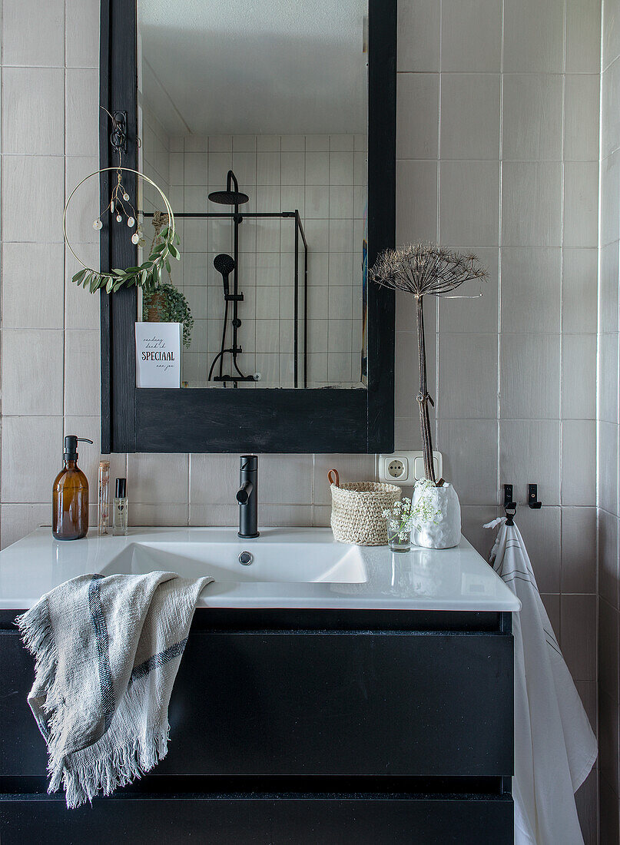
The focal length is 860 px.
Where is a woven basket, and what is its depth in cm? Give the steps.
Pixel: (361, 510)
Endpoints: (334, 470), (368, 545)
Apparent span = √((368 − 334)² + (545 − 470)²) = 82 px
Physical span ≈ 15.7 cm
Distance from the camera = focal length × physical span / apparent span = 860 × 15.7 / 82 = 164.7 cm
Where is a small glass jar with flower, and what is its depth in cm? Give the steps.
Pixel: (409, 516)
Endpoints: (389, 548), (432, 483)
Apparent span = √((432 − 389)² + (548 − 483)²) = 78 px
Physical span ≈ 14.4 cm
Distance from the camera = focal length × physical span / apparent span = 860 × 14.4 / 78 = 158.8 cm
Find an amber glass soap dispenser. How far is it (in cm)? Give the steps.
Pixel: (70, 495)
Endpoints: (68, 539), (73, 434)
Apparent span = √((73 − 68)² + (539 − 434)²) = 105 px
Physical span ≈ 20.0 cm
Distance from the camera = focal length × physical span / apparent span = 860 × 20.0 / 105 = 163.8 cm
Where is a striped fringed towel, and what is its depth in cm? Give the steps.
Pixel: (107, 675)
Endpoints: (75, 805), (129, 575)
Apparent span = √((129 − 75)² + (805 − 575)²) = 236 px
Physical span ≈ 35.4 cm
Distance from the camera = focal length × physical span / apparent span = 860 × 35.4 / 236 = 129.0 cm
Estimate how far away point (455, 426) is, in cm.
175.8
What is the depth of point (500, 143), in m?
1.74
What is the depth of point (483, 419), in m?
1.75
